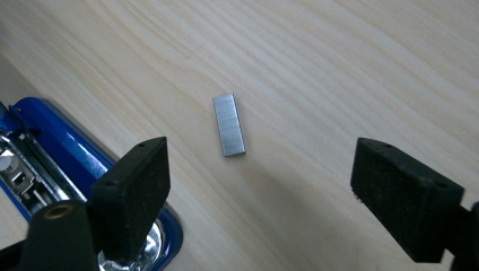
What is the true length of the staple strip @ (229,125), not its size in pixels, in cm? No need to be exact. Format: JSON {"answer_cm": 4}
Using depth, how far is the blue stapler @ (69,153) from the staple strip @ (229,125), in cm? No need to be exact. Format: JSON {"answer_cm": 10}
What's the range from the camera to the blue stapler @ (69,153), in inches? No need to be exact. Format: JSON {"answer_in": 6}
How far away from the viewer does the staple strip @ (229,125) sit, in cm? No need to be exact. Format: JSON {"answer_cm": 14}
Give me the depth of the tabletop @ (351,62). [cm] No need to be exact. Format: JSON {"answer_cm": 15}
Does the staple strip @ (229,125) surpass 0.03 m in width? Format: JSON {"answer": false}
